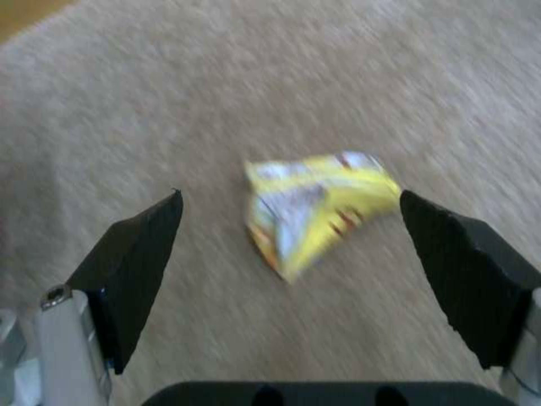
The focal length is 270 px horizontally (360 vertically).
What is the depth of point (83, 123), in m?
0.259
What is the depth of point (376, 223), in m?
0.193
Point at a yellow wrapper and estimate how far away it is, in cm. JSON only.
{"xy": [316, 208], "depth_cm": 18.8}
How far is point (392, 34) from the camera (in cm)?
24.7
